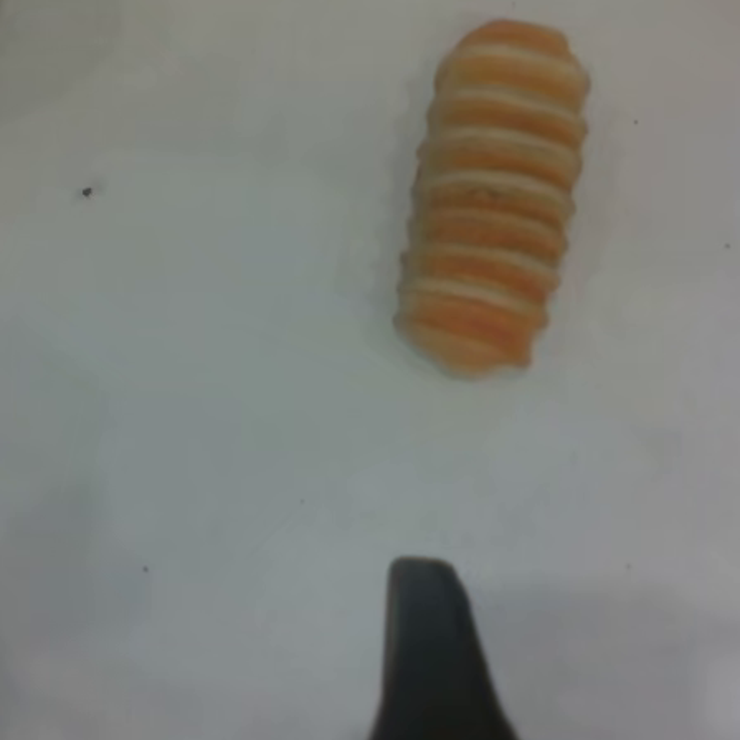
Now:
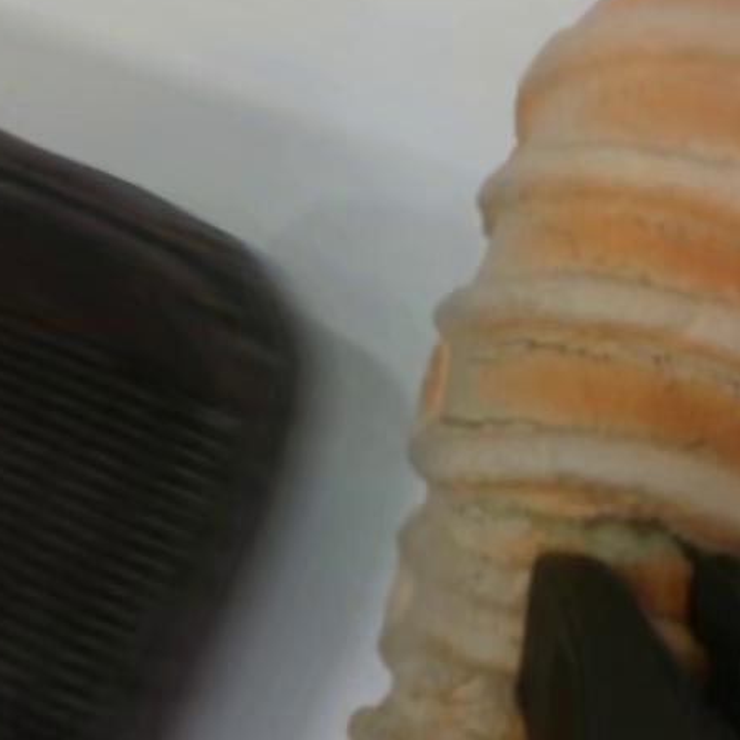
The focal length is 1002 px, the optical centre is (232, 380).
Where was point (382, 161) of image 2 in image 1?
out of view
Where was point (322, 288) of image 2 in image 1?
out of view
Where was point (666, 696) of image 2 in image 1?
on the gripper
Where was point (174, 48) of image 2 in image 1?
out of view
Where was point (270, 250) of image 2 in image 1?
out of view
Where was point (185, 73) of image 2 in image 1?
out of view
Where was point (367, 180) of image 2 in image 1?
out of view
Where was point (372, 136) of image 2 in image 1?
out of view
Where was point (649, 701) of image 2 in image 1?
on the gripper
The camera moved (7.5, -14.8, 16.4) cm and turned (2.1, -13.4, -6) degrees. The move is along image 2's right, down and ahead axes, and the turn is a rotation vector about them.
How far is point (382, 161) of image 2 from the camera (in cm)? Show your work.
In image 1: out of view, so can't triangulate
Depth by eye ≈ 32.0 cm
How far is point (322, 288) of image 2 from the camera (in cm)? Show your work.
In image 1: out of view, so can't triangulate
Depth by eye ≈ 31.7 cm
